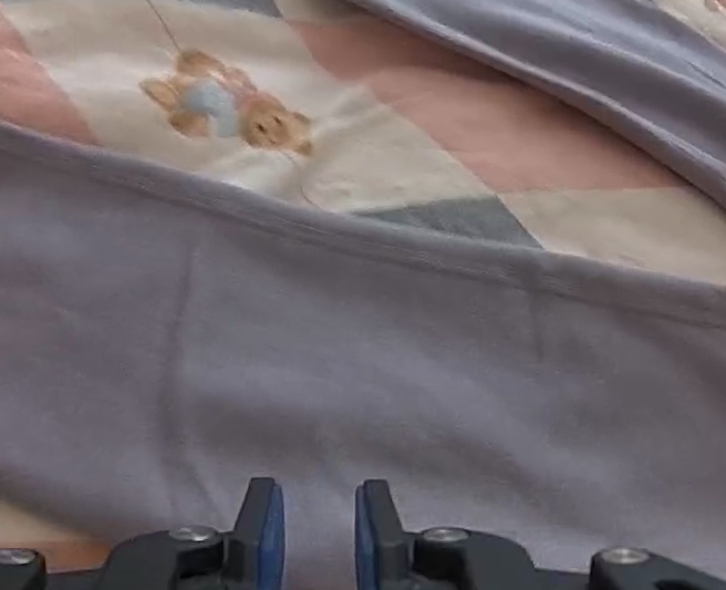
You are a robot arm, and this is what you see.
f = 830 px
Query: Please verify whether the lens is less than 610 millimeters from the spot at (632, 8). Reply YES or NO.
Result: YES
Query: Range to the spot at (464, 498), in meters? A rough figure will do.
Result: 0.27
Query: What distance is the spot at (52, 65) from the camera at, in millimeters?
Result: 317
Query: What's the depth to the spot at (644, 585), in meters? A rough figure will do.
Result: 0.09
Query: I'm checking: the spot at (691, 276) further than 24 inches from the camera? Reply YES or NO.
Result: NO
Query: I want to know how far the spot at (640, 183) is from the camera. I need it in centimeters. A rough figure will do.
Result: 37
